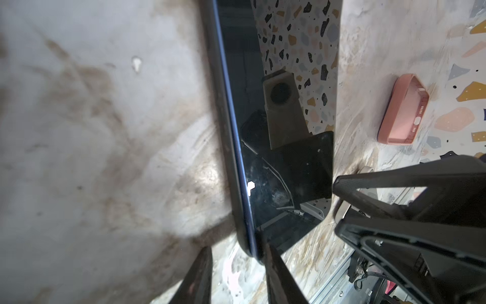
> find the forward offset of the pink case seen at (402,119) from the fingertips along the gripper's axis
17.5 cm.
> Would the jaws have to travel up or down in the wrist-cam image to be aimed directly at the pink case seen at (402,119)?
Up.
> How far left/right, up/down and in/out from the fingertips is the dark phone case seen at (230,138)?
Left by 0.4 cm, up by 6.0 cm and forward by 1.6 cm.
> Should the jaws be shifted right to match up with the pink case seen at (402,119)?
Yes.
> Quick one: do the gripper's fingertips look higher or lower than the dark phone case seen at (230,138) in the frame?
Lower.
